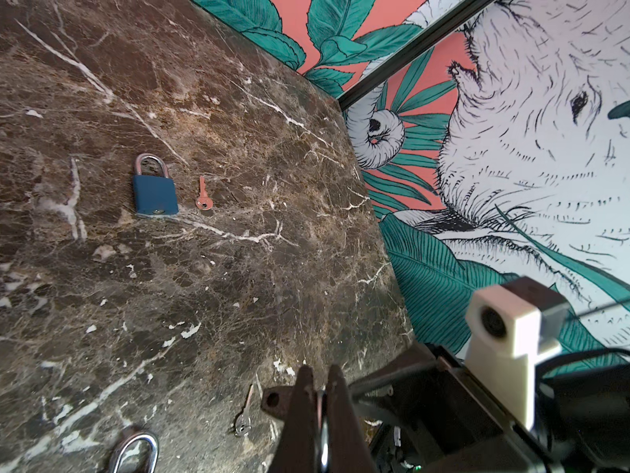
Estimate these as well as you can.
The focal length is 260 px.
Question: For this image, determine the depth of the blue padlock at (154, 192).
(A) 12.6 centimetres (B) 27.5 centimetres
Answer: (B) 27.5 centimetres

Question: What's the distance from my viewpoint to the pink key at (202, 196)?
(A) 32.7 centimetres (B) 4.3 centimetres (C) 8.5 centimetres (D) 16.7 centimetres
Answer: (A) 32.7 centimetres

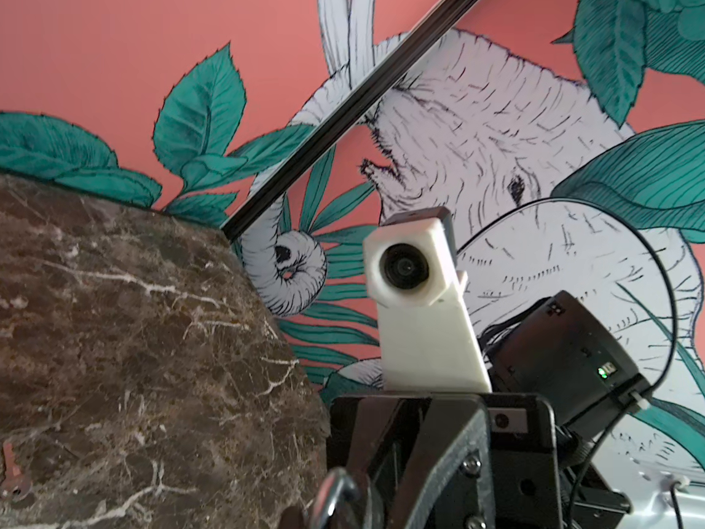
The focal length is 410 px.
Question: For this image, determine the depth of point (535, 486).
(A) 16.7 centimetres (B) 119.9 centimetres (C) 32.2 centimetres (D) 62.2 centimetres
Answer: (A) 16.7 centimetres

Question: What's the distance from my viewpoint to point (426, 74)?
(A) 37.0 centimetres (B) 7.7 centimetres (C) 16.9 centimetres (D) 81.3 centimetres
Answer: (D) 81.3 centimetres

